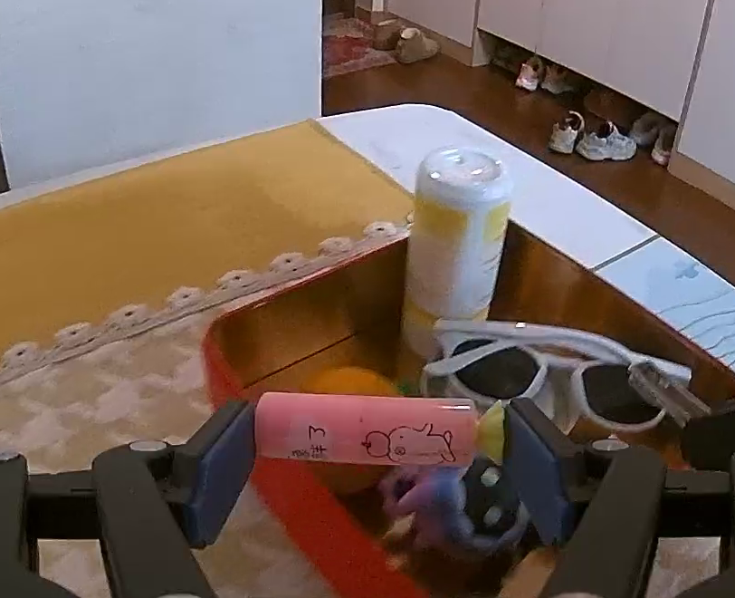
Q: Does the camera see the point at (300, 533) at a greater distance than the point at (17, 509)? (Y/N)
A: Y
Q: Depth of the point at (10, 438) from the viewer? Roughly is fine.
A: The point at (10, 438) sits 308 millimetres from the camera.
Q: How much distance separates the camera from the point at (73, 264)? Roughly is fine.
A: The camera sees the point at (73, 264) at a depth of 414 millimetres.
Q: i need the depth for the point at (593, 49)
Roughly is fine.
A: The point at (593, 49) has a depth from the camera of 2134 millimetres.
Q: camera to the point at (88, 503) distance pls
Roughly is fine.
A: The distance from the camera to the point at (88, 503) is 92 millimetres.
